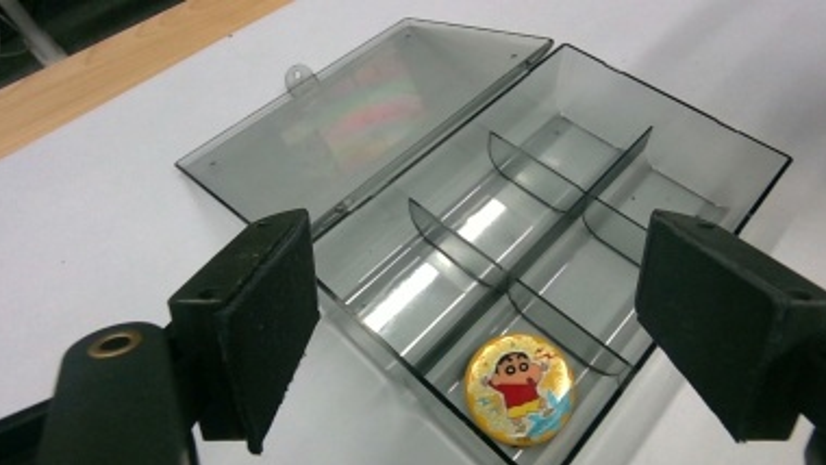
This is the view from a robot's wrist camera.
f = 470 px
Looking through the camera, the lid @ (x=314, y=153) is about 27 cm away.
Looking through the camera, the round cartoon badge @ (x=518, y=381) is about 19 cm away.
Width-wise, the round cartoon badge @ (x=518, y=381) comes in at 4 cm.
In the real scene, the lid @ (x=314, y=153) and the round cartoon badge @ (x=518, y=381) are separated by 17 cm, point to point.
